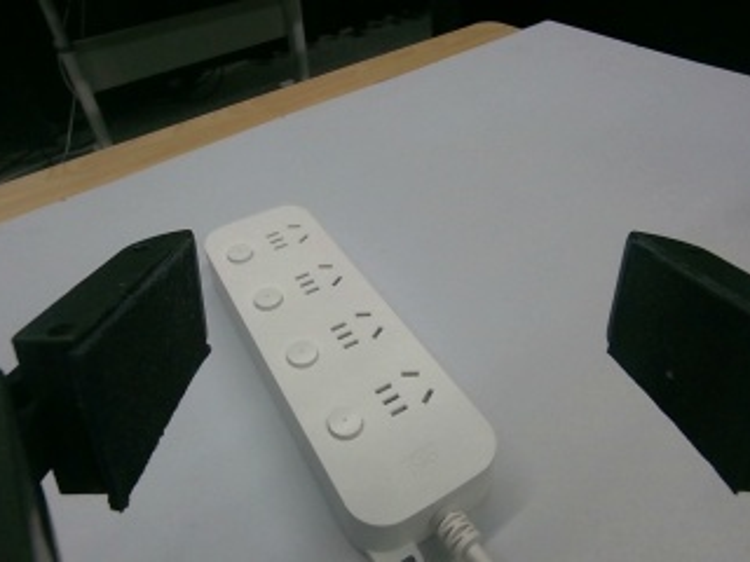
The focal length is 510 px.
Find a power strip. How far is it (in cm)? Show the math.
Position in the image: (345, 371)
Opposite edges: (292, 423), (430, 353)
Size in the image = sqrt((430 - 292)^2 + (423 - 353)^2) = 155 px
Physical size: about 7.0 cm
Distance from the camera = focal length * physical size / size in the image = 510 * 7.0 / 155 = 23.0 cm
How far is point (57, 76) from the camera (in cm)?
156.8
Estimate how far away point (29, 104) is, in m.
1.58
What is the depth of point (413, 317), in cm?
29.7
